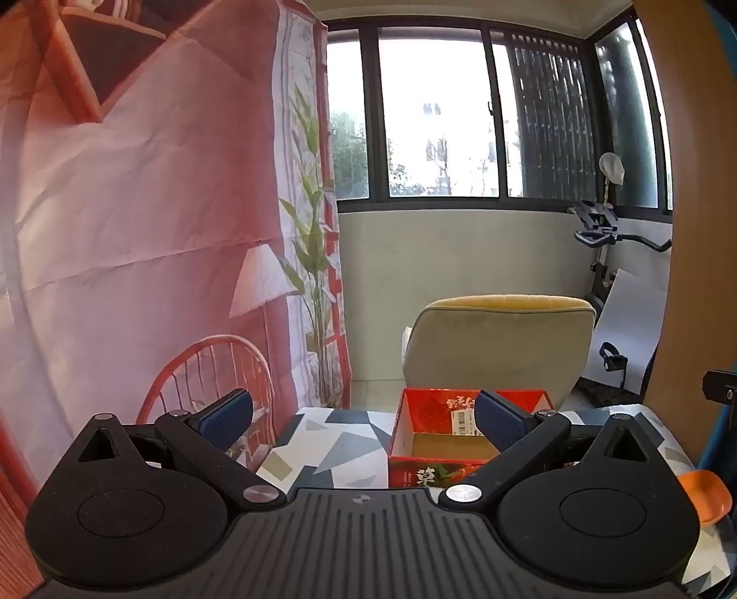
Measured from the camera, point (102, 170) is 302 mm away.
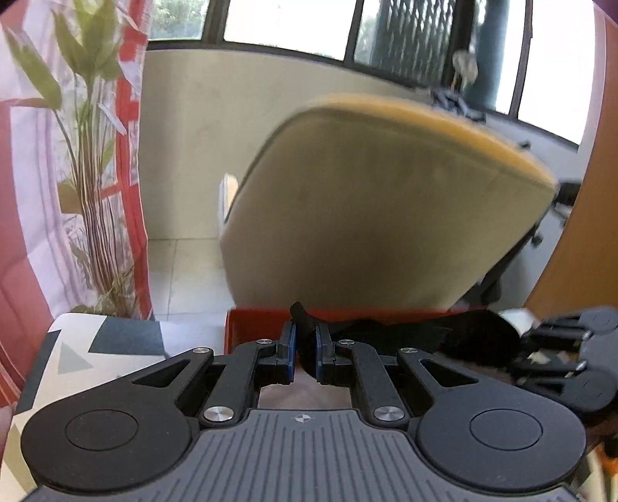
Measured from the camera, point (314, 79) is 1240 mm away.
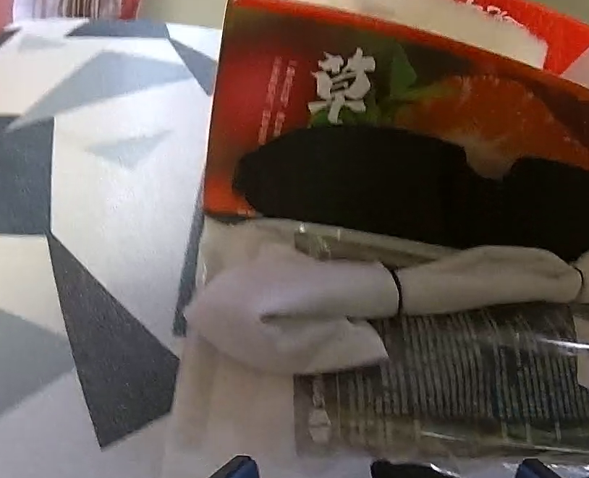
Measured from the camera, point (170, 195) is 322 mm away.
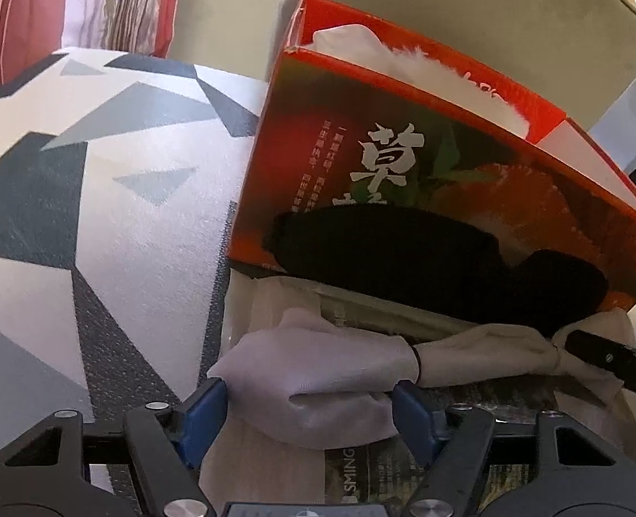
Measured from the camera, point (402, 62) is 297 mm away.
